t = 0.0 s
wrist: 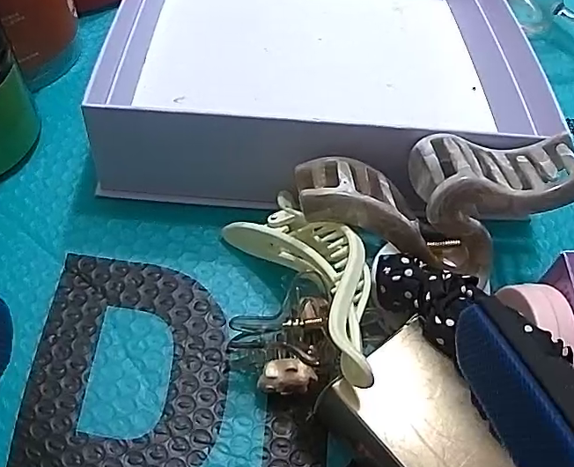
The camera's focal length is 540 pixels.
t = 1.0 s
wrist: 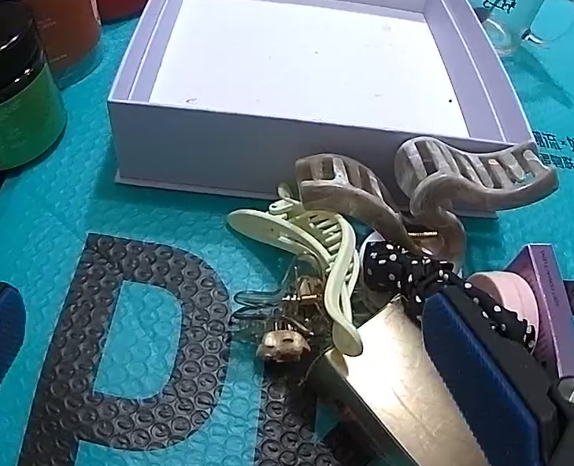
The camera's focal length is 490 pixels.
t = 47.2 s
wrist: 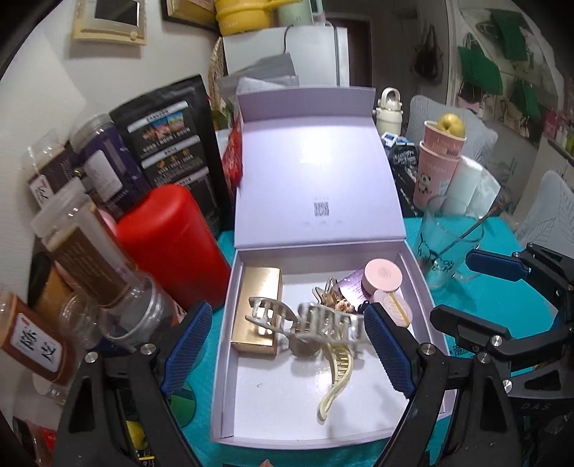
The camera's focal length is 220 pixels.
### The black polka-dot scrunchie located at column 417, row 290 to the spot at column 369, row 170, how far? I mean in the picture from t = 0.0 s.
5.3 cm

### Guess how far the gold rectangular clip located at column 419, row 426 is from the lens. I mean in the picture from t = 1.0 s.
16.6 cm

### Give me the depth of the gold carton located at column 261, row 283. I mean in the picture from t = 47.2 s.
25.5 cm

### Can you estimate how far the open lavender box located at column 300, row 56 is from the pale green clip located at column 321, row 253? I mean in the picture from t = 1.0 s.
18.5 cm

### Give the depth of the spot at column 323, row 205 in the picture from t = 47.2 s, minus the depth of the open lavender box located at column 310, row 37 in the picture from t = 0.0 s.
-5.6 cm

